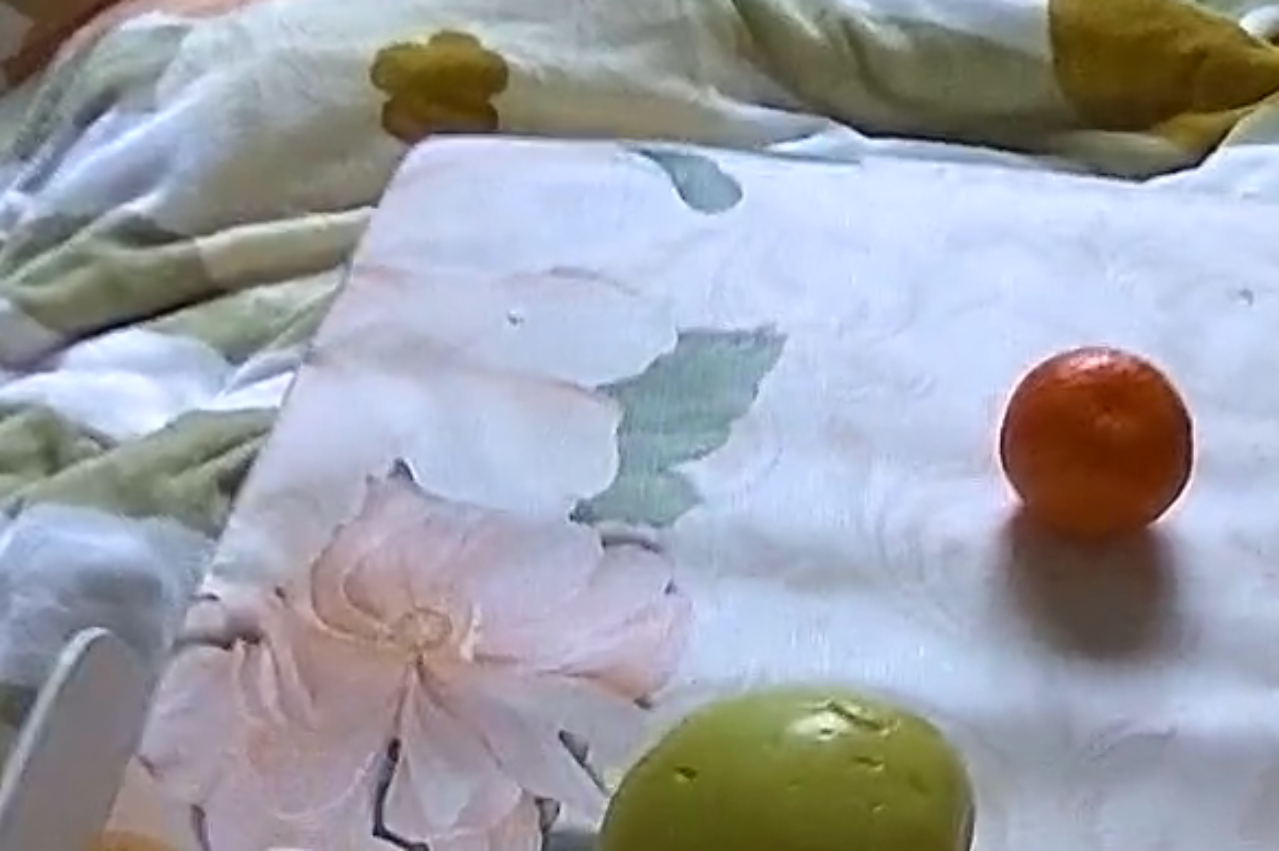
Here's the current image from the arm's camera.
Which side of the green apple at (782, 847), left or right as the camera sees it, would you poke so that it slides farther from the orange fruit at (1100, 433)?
Right.
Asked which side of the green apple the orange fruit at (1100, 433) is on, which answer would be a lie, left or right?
Left.
